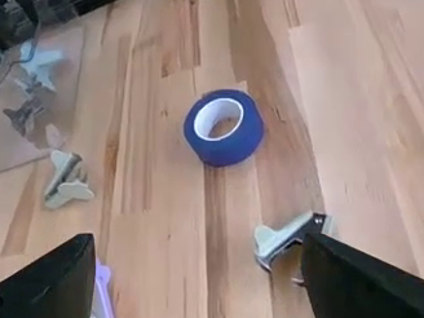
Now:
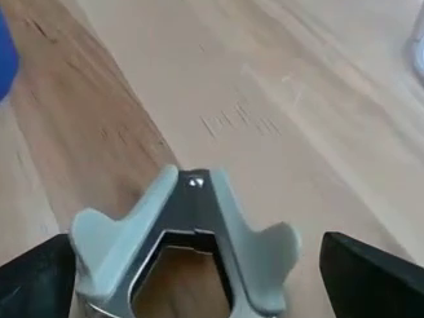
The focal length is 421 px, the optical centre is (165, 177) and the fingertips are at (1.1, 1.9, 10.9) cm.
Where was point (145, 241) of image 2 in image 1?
[285, 240]
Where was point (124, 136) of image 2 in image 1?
[303, 187]
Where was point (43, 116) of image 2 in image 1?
[268, 167]
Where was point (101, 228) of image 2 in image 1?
[265, 232]
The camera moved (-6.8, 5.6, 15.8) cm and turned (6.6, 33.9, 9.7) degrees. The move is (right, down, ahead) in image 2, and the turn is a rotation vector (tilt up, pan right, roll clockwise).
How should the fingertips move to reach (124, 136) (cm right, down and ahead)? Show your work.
Same point in image 1: (303, 187)
Lens distortion: small
With the camera's turn undone = (303, 187) rotated by (-6.6, -33.9, -9.7) degrees = (51, 235)
Parallax in y = 235 - 136 = 99 px
Pixels from centre = 235 - 177 = 58 px
Depth = (focal length · move down - pixels from centre · move ahead) / parallax = (421 · 5.6 - 58 · 15.8) / 99 = (2357.6 - 916.4) / 99 = 1441.2 / 99 = 14.6 cm
Right of the camera = (x - centre x) · depth / focal length = (124 - 165) · 14.6 / 421 = -1.4 cm
Down from the camera = (y - centre y) · depth / focal length = (136 - 177) · 14.6 / 421 = -1.4 cm
From the fingertips = (right, down, depth) - fingertips = (-1.4, -1.4, 14.6) - (1.1, 1.9, 10.9) = (-2.5, -3.3, 3.7) cm
Between the fingers? no
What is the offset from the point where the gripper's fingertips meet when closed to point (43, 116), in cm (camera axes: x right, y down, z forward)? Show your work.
Same point in image 1: (268, 167)
Lens distortion: small
With the camera's turn undone = (268, 167) rotated by (-6.6, -33.9, -9.7) degrees = (12, 222)
Parallax in y = 222 - 116 = 106 px
Pixels from centre = 222 - 177 = 45 px
Depth = (focal length · move down - pixels from centre · move ahead) / parallax = (421 · 5.6 - 45 · 15.8) / 106 = (2357.6 - 711) / 106 = 1646.6 / 106 = 15.5 cm
Right of the camera = (x - centre x) · depth / focal length = (43 - 165) · 15.5 / 421 = -4.5 cm
Down from the camera = (y - centre y) · depth / focal length = (116 - 177) · 15.5 / 421 = -2.2 cm
From the fingertips = (right, down, depth) - fingertips = (-4.5, -2.2, 15.5) - (1.1, 1.9, 10.9) = (-5.6, -4.1, 4.6) cm
Between the fingers? no
